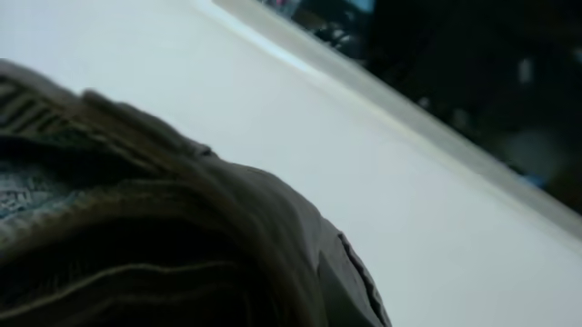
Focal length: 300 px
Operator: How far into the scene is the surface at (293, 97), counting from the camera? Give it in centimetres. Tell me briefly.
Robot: 25.5 cm from the camera.
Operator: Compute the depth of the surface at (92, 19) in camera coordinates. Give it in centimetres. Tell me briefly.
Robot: Roughly 23.7 cm from the viewpoint.
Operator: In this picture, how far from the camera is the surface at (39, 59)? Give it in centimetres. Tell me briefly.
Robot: Somewhere near 25.1 cm.
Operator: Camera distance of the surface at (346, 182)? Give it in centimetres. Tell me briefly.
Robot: Around 27.9 cm.
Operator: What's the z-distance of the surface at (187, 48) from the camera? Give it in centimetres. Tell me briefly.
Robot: Maybe 24.3 cm.
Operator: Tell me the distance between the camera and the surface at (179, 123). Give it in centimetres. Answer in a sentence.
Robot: The camera is 26.6 cm from the surface at (179, 123).
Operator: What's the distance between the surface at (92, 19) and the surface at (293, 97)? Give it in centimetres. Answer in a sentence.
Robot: It's about 17.5 cm.
